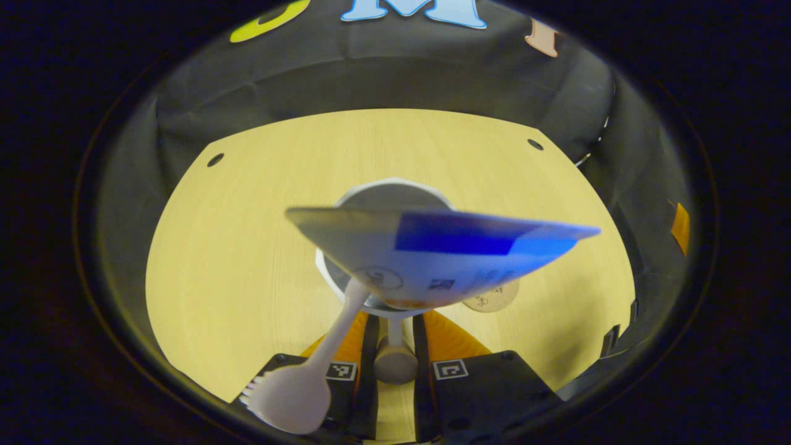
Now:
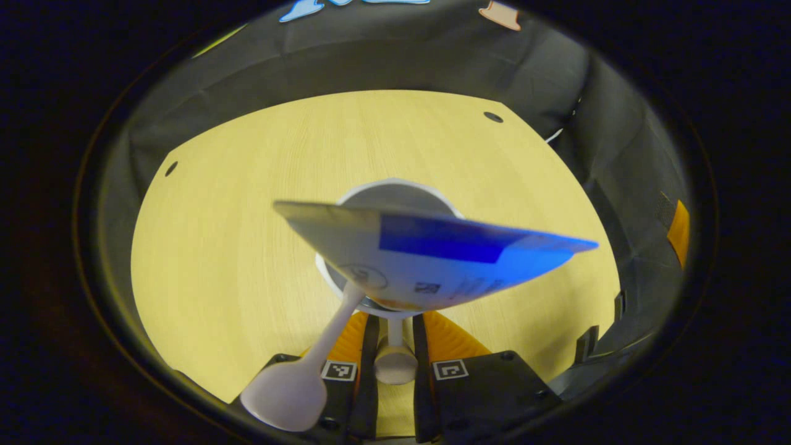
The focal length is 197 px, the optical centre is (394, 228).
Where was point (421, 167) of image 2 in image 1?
[493, 188]
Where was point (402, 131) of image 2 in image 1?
[470, 153]
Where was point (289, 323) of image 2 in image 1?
hidden
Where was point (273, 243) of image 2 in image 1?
hidden
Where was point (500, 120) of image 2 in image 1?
[540, 147]
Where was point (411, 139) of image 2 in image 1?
[480, 162]
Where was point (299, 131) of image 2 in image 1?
[374, 142]
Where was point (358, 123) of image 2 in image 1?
[431, 142]
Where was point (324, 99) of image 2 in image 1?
[387, 113]
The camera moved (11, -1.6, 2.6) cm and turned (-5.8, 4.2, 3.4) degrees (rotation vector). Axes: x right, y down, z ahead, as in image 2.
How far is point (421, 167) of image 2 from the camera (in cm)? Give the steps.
In image 1: (493, 188)
Lens distortion: too large to triangulate
Depth ≈ 30.0 cm
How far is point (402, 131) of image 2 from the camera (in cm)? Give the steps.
In image 1: (470, 153)
Lens distortion: too large to triangulate
Depth ≈ 34.1 cm
